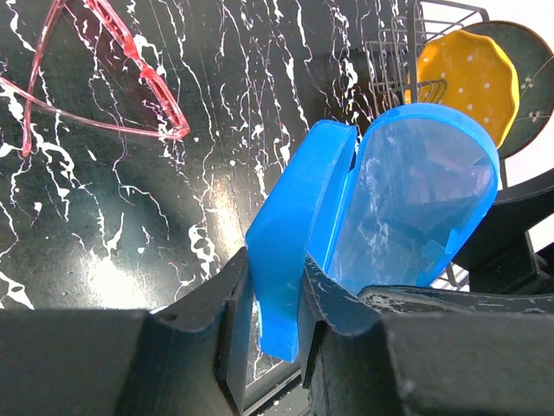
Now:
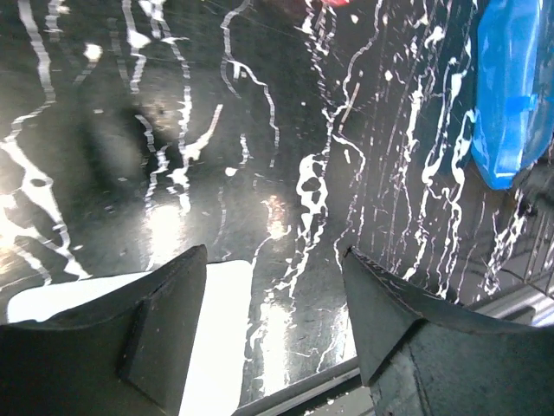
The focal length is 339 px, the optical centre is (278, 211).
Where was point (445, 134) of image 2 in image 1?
hidden
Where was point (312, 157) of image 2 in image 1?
[195, 226]
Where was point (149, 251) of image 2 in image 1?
hidden
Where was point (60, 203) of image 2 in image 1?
[32, 298]
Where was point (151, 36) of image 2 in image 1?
[71, 188]
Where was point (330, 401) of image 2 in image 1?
[275, 402]
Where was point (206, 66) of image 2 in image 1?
[108, 193]
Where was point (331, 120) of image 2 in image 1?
[201, 200]
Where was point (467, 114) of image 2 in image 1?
hidden
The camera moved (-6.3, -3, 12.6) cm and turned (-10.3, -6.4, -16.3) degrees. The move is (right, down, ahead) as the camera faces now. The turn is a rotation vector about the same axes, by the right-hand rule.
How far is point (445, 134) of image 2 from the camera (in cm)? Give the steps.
Same point in image 1: hidden, so can't triangulate
Depth ≈ 29.4 cm
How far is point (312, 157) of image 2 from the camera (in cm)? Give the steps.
Same point in image 1: (195, 226)
Lens distortion: small
Without the rotation = (195, 226) rotated by (10.3, 6.4, 16.3) degrees = (241, 147)
Shift in x = 241 - 312 = -71 px
Pixels from centre = 241 - 278 = -37 px
Depth = (focal length · move right - pixels from centre · move ahead) / shift = (339 · (-6.3) - (-37) · 12.6) / (-71) = (-2135.7 - (-466.2)) / (-71) = -1669.5 / (-71) = 23.5 cm
